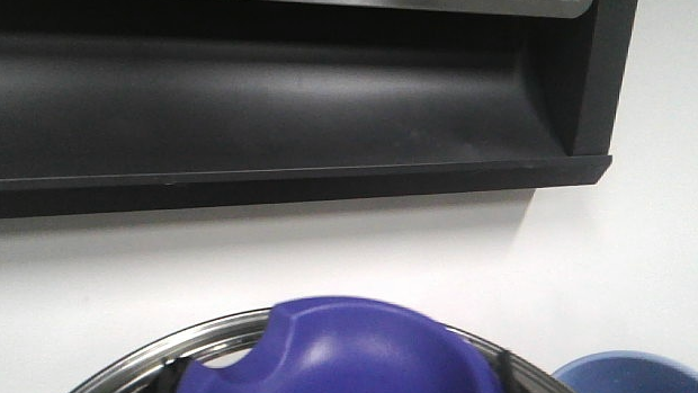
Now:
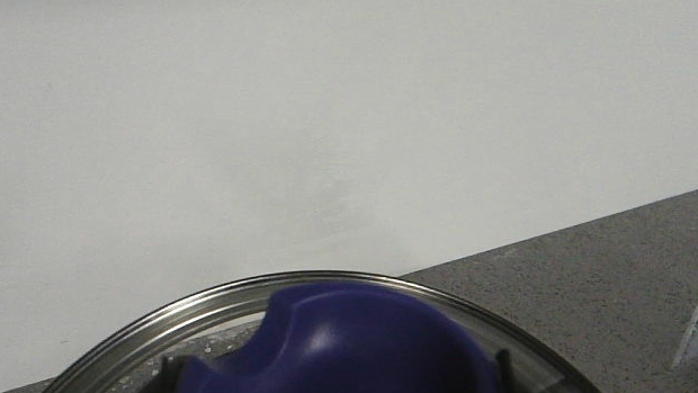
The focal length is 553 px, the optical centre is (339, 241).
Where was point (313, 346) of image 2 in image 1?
moved
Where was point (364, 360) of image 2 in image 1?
moved
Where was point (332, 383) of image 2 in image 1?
moved
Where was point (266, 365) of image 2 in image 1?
on the gripper
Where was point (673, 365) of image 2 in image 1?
out of view
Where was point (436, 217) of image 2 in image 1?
out of view
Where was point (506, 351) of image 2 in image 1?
on the gripper
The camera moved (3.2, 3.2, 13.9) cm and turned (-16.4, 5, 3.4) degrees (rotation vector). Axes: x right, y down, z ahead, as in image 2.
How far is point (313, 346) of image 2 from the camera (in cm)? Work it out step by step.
Same point in image 1: it moved, so can't triangulate
Depth ≈ 11.3 cm
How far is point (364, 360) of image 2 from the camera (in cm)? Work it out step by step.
Same point in image 1: it moved, so can't triangulate
Depth ≈ 11.4 cm
